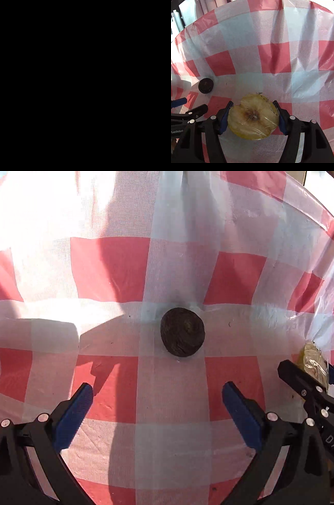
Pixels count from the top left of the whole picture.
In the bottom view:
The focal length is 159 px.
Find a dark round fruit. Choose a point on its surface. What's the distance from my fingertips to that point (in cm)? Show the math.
Where the fingertips would meet: pixel (158, 381), depth ≈ 13.1 cm
Dark round fruit: pixel (181, 331), depth ≈ 11.5 cm
Ahead = object depth - fingertip depth = 11.5 - 13.1 = -1.6 cm
Right of the fingertips ≈ 1.8 cm
Down from the fingertips ≈ -4.1 cm
Total distance = √(ahead² + right² + down²) = √((-1.6)² + 1.8² + (-4.1)²) = 4.8 cm
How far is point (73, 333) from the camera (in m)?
0.132
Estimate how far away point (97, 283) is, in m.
0.107
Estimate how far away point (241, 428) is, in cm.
7.4
